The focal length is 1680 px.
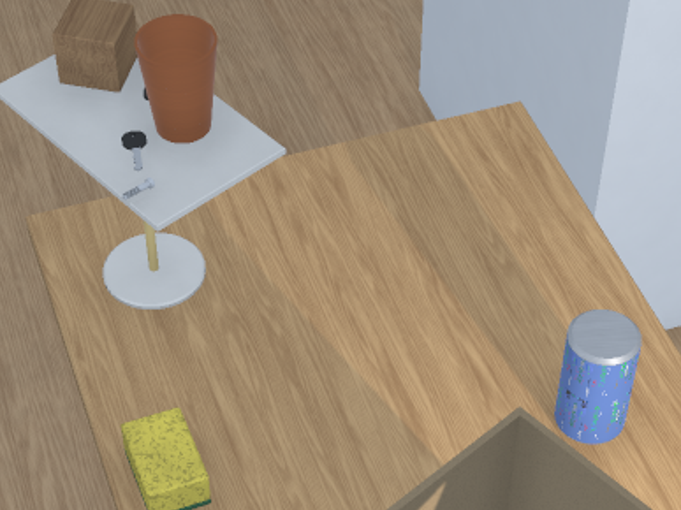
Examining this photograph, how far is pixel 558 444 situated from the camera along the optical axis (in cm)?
128.0

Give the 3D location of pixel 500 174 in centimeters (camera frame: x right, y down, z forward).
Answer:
(17.2, -8.6, 180.6)

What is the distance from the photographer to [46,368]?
262.7 cm

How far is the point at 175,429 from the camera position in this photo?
151.4cm

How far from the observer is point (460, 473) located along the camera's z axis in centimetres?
128.0

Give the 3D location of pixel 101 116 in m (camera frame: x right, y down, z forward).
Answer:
(-0.220, -0.127, 1.554)

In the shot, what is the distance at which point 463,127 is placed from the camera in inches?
73.18

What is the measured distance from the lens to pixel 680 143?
2.372 m

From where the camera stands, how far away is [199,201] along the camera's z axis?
4.854 feet

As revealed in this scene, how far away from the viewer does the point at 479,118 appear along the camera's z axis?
1.869 m

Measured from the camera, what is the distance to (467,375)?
1.613 m
